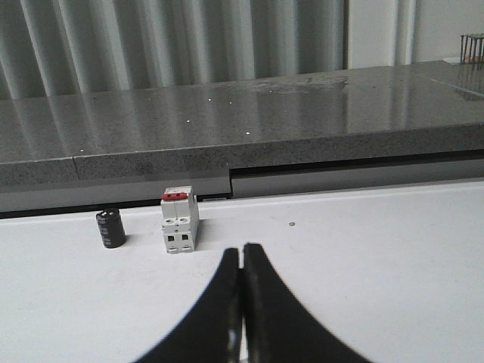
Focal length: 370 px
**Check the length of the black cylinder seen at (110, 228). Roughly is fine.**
Approx. 52 mm.

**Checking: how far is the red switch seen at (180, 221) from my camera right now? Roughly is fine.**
Approx. 462 mm.

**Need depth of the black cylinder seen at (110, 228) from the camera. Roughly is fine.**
Approx. 488 mm.

